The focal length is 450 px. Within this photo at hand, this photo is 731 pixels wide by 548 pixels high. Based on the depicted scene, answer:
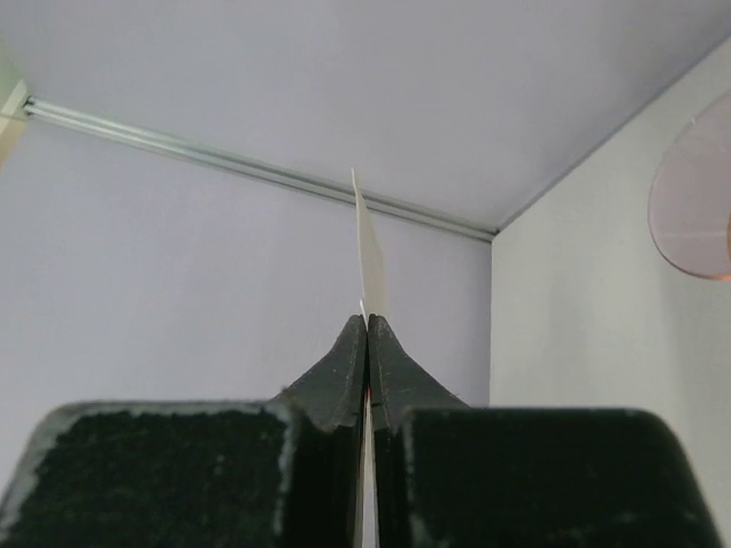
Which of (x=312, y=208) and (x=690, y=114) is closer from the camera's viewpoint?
(x=690, y=114)

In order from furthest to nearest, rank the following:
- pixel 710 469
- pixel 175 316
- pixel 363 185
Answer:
pixel 363 185
pixel 175 316
pixel 710 469

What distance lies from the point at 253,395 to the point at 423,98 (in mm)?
563

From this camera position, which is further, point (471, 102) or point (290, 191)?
point (290, 191)

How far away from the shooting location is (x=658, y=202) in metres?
0.29

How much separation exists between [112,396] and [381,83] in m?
0.65

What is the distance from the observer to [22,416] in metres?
0.68

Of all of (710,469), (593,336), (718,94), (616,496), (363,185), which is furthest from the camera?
(363,185)

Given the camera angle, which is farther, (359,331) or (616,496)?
(359,331)

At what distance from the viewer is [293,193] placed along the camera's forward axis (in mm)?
932

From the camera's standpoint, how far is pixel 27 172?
80.9 cm

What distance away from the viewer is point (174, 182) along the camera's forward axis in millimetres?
875

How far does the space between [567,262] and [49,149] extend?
0.94m

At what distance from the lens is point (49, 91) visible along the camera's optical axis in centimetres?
81.0

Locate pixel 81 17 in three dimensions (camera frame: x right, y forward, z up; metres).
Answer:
(-0.416, 0.658, 0.374)

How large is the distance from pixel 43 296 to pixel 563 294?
2.776 feet

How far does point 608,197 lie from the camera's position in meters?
0.65

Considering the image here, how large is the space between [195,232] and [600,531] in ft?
2.93

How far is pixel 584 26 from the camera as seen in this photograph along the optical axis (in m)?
0.55

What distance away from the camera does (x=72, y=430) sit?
0.109ft

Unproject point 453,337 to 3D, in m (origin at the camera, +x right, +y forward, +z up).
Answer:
(0.179, 0.911, -0.128)

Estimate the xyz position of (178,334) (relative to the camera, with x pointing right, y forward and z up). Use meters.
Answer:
(-0.323, 0.778, -0.105)

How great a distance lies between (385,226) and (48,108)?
68.0cm
